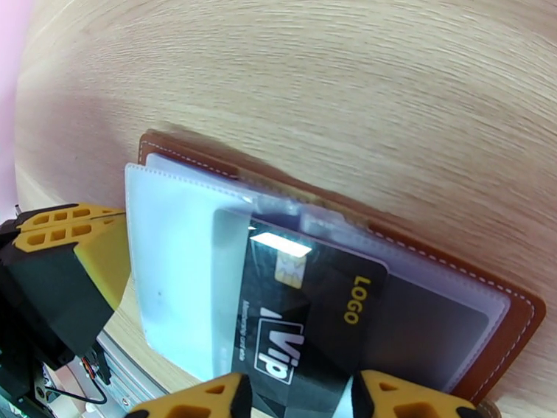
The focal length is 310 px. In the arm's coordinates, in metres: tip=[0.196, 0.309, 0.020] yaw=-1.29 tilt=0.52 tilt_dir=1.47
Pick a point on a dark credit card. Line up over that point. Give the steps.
Dark credit card: at (311, 293)
Where the gripper would land: (317, 373)
Offset right in the image ≈ -0.002 m
Offset up in the image ≈ 0.031 m
Image right, in the arm's axes = (cos(yaw), sin(yaw)) = (cos(-1.29), sin(-1.29)) = (0.277, -0.961)
Image up, in the arm's axes = (-sin(yaw), cos(yaw)) = (0.961, 0.277)
Move = offset right × image right + offset up × image up = -0.002 × (0.277, -0.961) + 0.031 × (0.961, 0.277) = (0.029, 0.011) m
Goal = tip + move = (0.196, 0.309) + (0.029, 0.011) = (0.225, 0.320) m
Length of the move = √(0.029² + 0.011²) = 0.031 m
Lined up already (within 0.02 m)? 0.031 ≥ 0.02, so no
